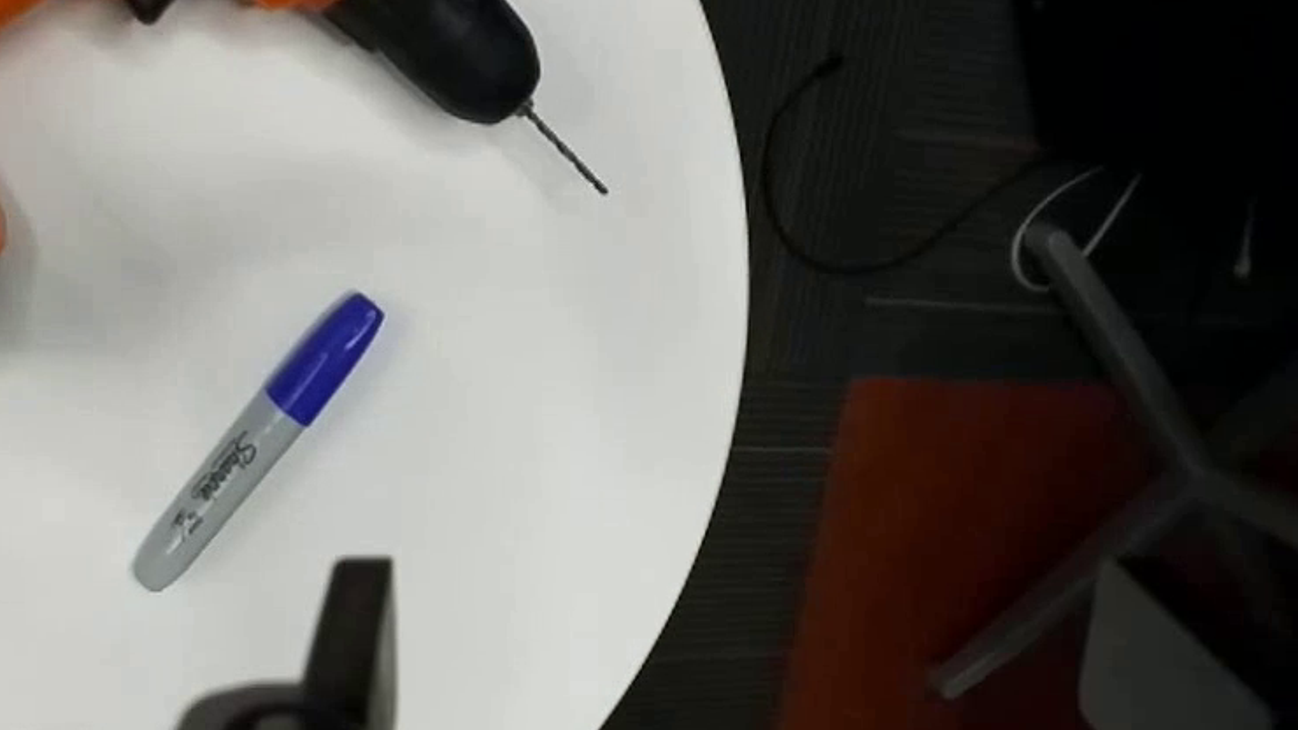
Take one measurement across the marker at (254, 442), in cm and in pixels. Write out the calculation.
Real size ≈ 13.5 cm
Opposite edges: (137, 579), (373, 304)
Apparent size = √((373 - 137)² + (579 - 304)²) = 362 px
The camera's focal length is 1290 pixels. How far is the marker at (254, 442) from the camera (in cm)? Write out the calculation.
Distance = focal length · real size / apparent size = 1290 · 13.5 / 362 = 48.1 cm
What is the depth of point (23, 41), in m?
0.41
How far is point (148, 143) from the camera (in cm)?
43.2
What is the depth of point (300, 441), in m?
0.49
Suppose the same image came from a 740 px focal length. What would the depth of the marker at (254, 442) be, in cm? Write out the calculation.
Distance = focal length · real size / apparent size = 740 · 13.5 / 362 = 27.6 cm
